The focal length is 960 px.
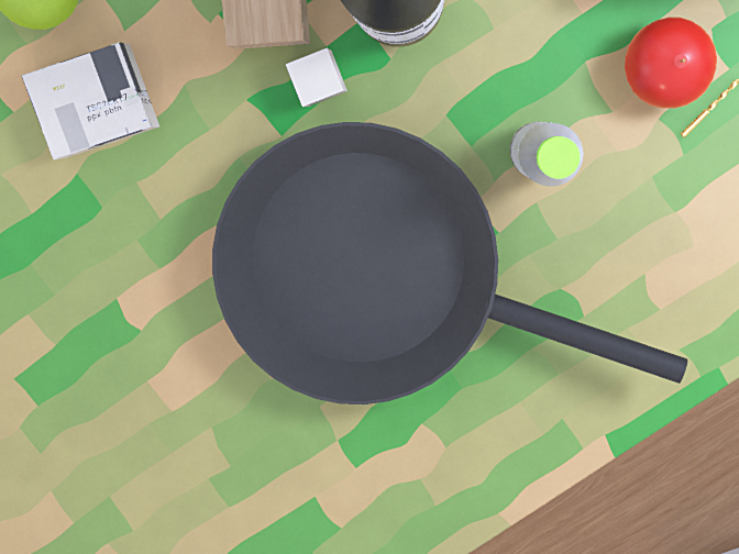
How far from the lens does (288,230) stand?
2.778ft

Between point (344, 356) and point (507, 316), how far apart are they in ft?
0.508

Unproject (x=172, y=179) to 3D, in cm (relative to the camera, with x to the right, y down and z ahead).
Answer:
(-17.2, -8.5, 85.0)

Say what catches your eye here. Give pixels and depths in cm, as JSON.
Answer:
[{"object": "bottle", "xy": [547, 153], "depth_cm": 68.5}, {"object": "block", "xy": [316, 77], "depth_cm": 79.1}, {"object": "box", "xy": [90, 100], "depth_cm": 81.3}]

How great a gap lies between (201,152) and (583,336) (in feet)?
1.191

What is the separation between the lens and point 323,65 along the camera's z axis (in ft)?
2.588

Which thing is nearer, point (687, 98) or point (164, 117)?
point (687, 98)

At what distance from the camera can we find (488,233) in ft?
2.619

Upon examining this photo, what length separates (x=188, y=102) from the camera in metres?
0.837

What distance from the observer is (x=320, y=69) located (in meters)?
0.789

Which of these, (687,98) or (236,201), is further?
(236,201)

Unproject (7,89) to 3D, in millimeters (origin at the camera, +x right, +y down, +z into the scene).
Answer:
(-311, -161, 845)

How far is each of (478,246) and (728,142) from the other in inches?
9.19

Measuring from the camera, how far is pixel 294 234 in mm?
847

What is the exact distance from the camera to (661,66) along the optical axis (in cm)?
74.4

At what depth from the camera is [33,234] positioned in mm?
866

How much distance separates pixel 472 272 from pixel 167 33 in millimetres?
330
